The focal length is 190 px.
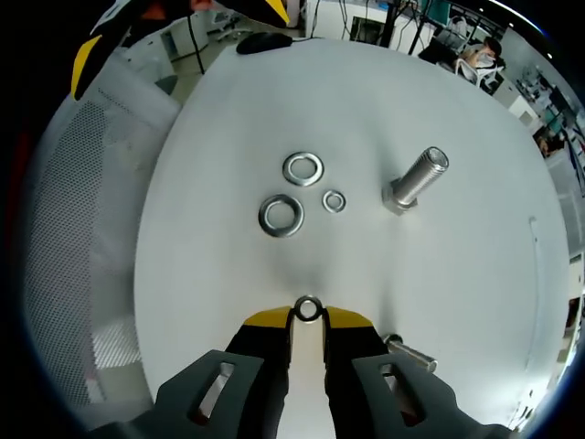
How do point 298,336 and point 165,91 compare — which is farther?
point 165,91

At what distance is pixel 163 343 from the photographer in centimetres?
11.5

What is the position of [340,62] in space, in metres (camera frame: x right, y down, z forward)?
(0.066, -0.272, 0.239)

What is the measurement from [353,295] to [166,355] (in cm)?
17.2

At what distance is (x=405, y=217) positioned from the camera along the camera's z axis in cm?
15.2

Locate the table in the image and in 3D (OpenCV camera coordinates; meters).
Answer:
(229, 110), at (-0.086, -0.137, 0.195)

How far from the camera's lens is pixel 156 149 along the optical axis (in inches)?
7.31

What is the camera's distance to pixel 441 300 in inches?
5.04

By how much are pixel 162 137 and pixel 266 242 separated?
8.27 inches

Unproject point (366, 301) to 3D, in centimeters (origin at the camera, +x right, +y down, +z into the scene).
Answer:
(4.9, 5.8, 13.1)

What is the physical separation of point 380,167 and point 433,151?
2.87 inches

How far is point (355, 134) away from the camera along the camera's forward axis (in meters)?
0.18

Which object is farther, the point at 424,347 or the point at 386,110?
the point at 386,110

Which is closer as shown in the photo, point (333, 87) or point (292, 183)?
point (292, 183)

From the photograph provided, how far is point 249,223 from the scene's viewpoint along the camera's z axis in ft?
0.49

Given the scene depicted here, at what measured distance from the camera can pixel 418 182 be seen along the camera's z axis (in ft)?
0.38

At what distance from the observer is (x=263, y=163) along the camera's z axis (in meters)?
0.17

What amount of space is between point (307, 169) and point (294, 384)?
0.583ft
